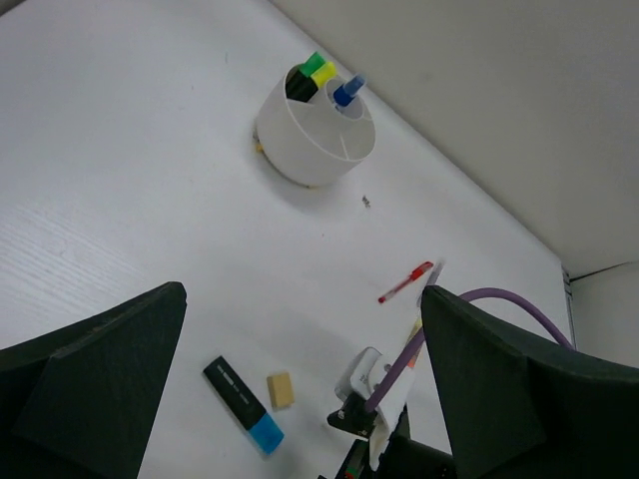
To bring the tool in line with the beige eraser at (x=281, y=388), nudge it left.
The range from the camera to the beige eraser at (x=281, y=388) is 0.410 meters.
